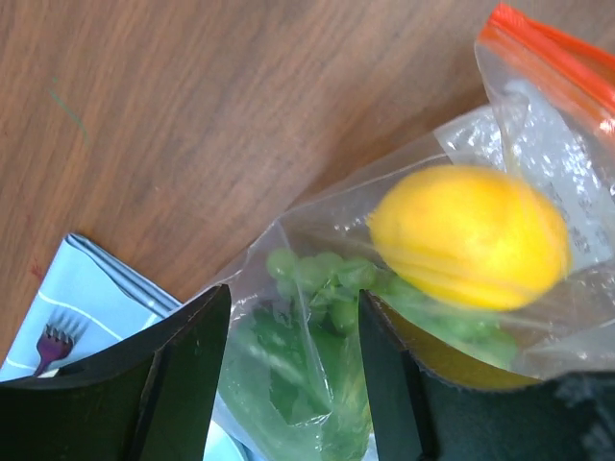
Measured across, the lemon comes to 3 inches.
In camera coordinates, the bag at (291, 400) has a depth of 8 inches.
